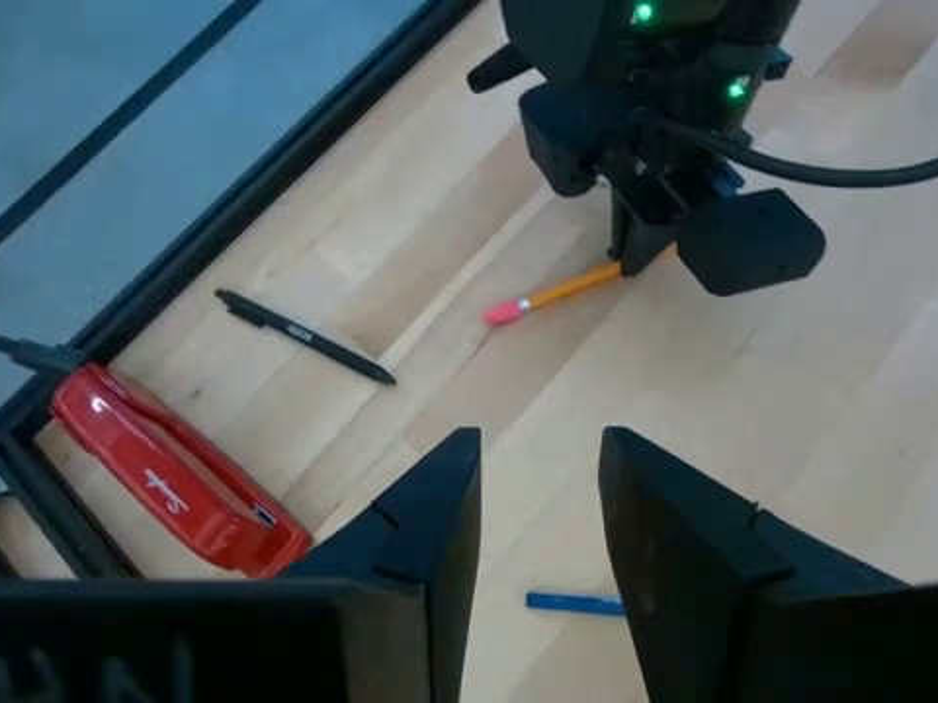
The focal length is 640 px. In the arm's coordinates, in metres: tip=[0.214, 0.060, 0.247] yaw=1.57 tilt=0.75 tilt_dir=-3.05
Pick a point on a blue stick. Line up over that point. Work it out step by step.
Blue stick: pixel (575, 604)
Spot straight below the gripper: (545, 572)
Gap right in the image ~ 0.016 m
Gap up in the image ~ -0.017 m
Image right, in the arm's axes = (cos(yaw), sin(yaw)) = (cos(1.57), sin(1.57)) = (0.001, 1.000)
Image up, in the arm's axes = (-sin(yaw), cos(yaw)) = (-1.000, 0.001)
Move = gap right * image right + gap up * image up = 0.016 * (0.001, 1.000) + (-0.017) * (-1.000, 0.001) = (0.017, 0.016) m
Goal = tip + move = (0.214, 0.060) + (0.017, 0.016) = (0.231, 0.076) m
Distance to move = sqrt(0.017**2 + 0.016**2) = 0.023 m
Lined up to begin with (within 0.02 m)? 0.023 >= 0.02, so no
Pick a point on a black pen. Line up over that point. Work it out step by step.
Black pen: pixel (305, 338)
Spot straight below the gripper: (545, 572)
Gap right in the image ~ -0.150 m
Gap up in the image ~ 0.146 m
Image right, in the arm's axes = (cos(yaw), sin(yaw)) = (cos(1.57), sin(1.57)) = (0.001, 1.000)
Image up, in the arm's axes = (-sin(yaw), cos(yaw)) = (-1.000, 0.001)
Move = gap right * image right + gap up * image up = -0.150 * (0.001, 1.000) + 0.146 * (-1.000, 0.001) = (-0.146, -0.150) m
Goal = tip + move = (0.214, 0.060) + (-0.146, -0.150) = (0.068, -0.090) m
Distance to move = sqrt((-0.146)**2 + (-0.150)**2) = 0.209 m
Lined up to begin with (within 0.02 m)? 0.209 >= 0.02, so no
